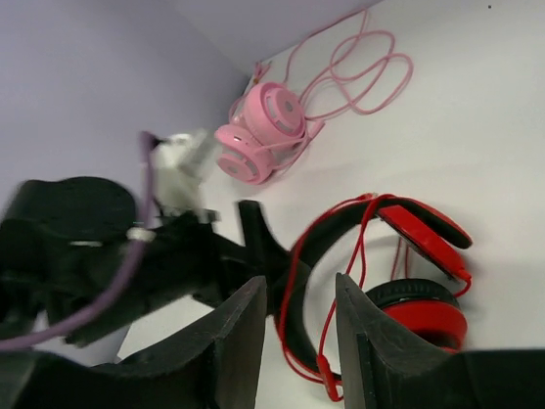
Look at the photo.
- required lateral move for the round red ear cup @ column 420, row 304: Right.
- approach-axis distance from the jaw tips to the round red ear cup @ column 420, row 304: 2 in.
